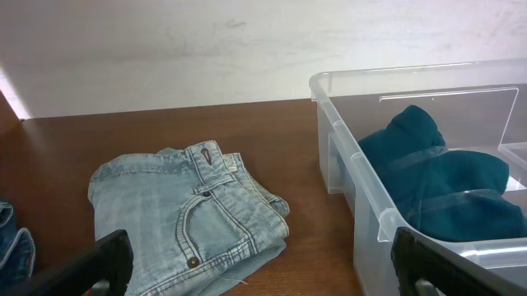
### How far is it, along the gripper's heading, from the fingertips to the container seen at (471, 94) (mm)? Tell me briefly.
283 millimeters along the approach axis.

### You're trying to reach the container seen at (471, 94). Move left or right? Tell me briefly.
The answer is right.

